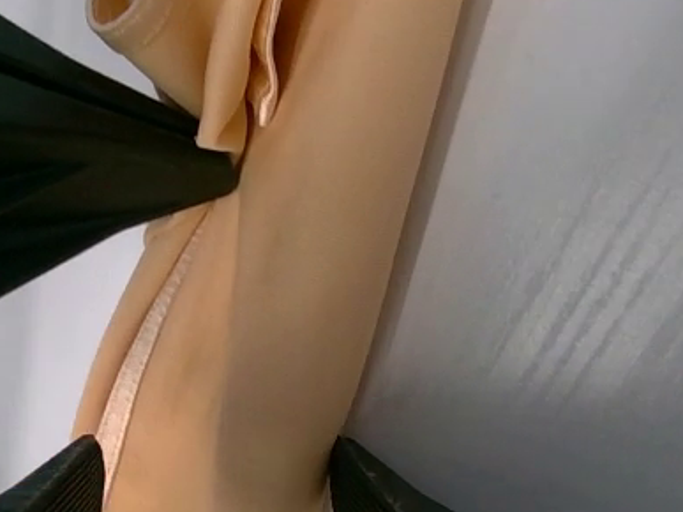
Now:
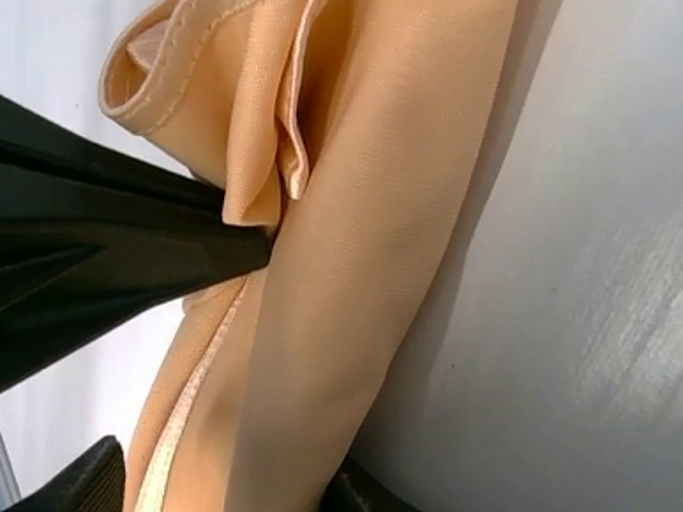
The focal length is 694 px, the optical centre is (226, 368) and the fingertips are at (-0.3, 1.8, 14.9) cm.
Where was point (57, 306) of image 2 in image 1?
[33, 226]
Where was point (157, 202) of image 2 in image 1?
[138, 122]
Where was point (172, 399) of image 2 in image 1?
[133, 328]
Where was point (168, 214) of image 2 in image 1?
[151, 134]
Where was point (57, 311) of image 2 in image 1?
[32, 231]
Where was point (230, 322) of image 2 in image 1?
[192, 251]
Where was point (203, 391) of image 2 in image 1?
[170, 320]
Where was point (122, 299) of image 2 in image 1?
[96, 221]
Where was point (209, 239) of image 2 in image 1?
[185, 161]
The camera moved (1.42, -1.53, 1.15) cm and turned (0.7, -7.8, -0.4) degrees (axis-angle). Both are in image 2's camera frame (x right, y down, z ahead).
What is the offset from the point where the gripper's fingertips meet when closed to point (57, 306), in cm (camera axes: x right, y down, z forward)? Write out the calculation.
Same point in image 1: (33, 226)
Lens distortion: small
With the camera's turn undone = (33, 226) rotated by (-0.7, 7.8, 0.4) degrees = (133, 238)
Shift in x = 133 - 57 = 76 px
Pixels from centre = 133 - 226 = -93 px
Depth = (focal length * move right - pixels from centre * move ahead) / shift = (694 * 1.42 - (-93) * 1.15) / 76 = (985.48 - (-106.95)) / 76 = 1092.43 / 76 = 14.4 cm
Right of the camera = (x - centre x) * depth / focal length = (57 - 226) * 14.4 / 694 = -3.5 cm
Down from the camera = (y - centre y) * depth / focal length = (306 - 368) * 14.4 / 694 = -1.3 cm
From the fingertips = (right, down, depth) - fingertips = (-3.5, -1.3, 14.4) - (-0.3, 1.8, 14.9) = (-3.2, -3.1, -0.5) cm
Would closing now pinch that exact spot? no
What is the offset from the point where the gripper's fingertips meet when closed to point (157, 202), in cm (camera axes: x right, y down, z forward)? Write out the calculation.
Same point in image 1: (138, 122)
Lens distortion: small
With the camera's turn undone = (138, 122) rotated by (-0.7, 7.8, 0.4) degrees = (235, 133)
Shift in x = 235 - 157 = 78 px
Pixels from centre = 235 - 226 = 9 px
Depth = (focal length * move right - pixels from centre * move ahead) / shift = (694 * 1.42 - 9 * 1.15) / 78 = (985.48 - 10.35) / 78 = 975.13 / 78 = 12.5 cm
Right of the camera = (x - centre x) * depth / focal length = (157 - 226) * 12.5 / 694 = -1.2 cm
Down from the camera = (y - centre y) * depth / focal length = (202 - 368) * 12.5 / 694 = -3.0 cm
From the fingertips = (right, down, depth) - fingertips = (-1.2, -3.0, 12.5) - (-0.3, 1.8, 14.9) = (-0.9, -4.8, -2.4) cm
Would closing now pinch that exact spot? no
